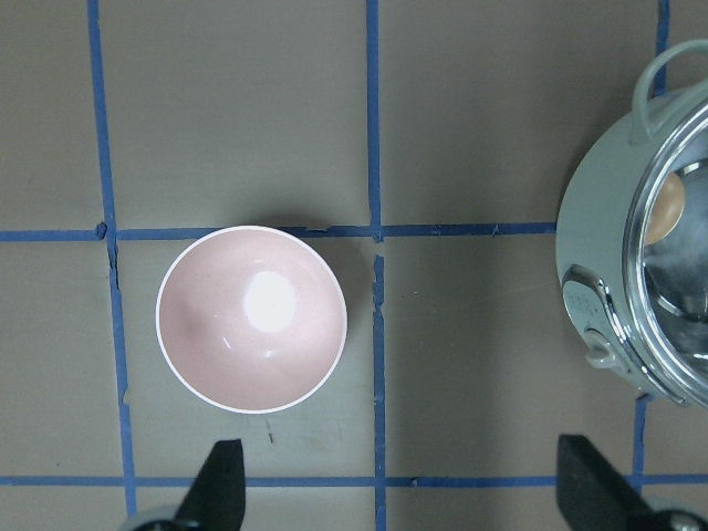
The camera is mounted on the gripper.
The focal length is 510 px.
the spot at pixel (61,107) z distance from camera	44.6cm
the spot at pixel (385,373) depth	46.8cm
depth at the spot at pixel (385,179)	44.7cm
the spot at pixel (133,444) camera range	48.3cm
the spot at pixel (385,373) distance from the spot at pixel (385,179)	17.4cm
distance from camera to the spot at pixel (318,459)	48.0cm
Euclidean the spot at pixel (133,444)–the spot at pixel (318,459)	17.5cm
